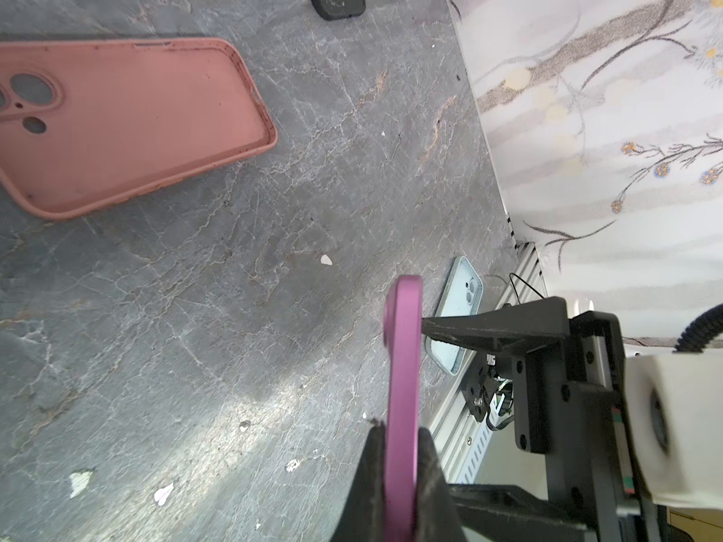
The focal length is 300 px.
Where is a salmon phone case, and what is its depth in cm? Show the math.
Location: (90, 123)
Edge pixels: (114, 40), (118, 201)
Apparent span = √((118 - 114)² + (201 - 40)²) = 161 px
Actual span ≈ 9.1 cm
Depth = focal length × actual span / apparent span = 300 × 9.1 / 161 = 17.0 cm
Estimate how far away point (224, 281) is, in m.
0.213
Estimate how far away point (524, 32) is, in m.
0.537
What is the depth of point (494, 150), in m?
0.657
